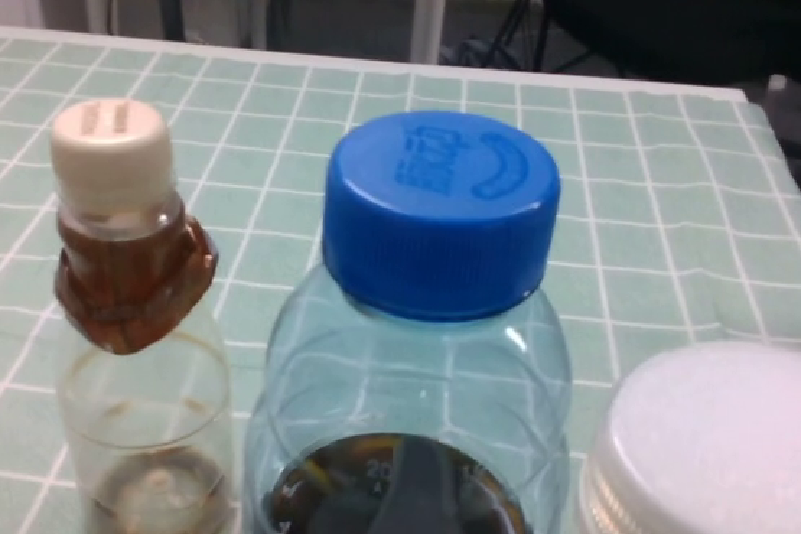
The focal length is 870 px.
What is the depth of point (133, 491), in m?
0.28
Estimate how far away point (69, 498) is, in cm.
33.4
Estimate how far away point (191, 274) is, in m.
0.24
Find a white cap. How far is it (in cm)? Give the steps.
Pixel: (110, 143)
Edge pixels: (51, 157), (171, 157)
Size in pixels = 171 − 51 = 120 px
Actual size ≈ 2.9 cm
Depth = focal length × actual size ÷ size in pixels = 870 × 2.9 ÷ 120 = 21.0 cm
